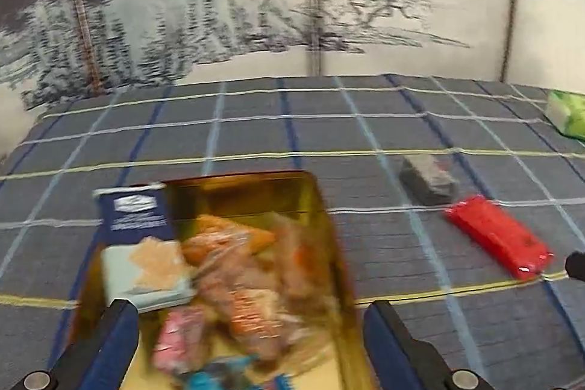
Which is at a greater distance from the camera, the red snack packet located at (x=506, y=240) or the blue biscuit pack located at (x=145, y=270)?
The red snack packet.

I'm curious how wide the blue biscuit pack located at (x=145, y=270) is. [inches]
2 in.

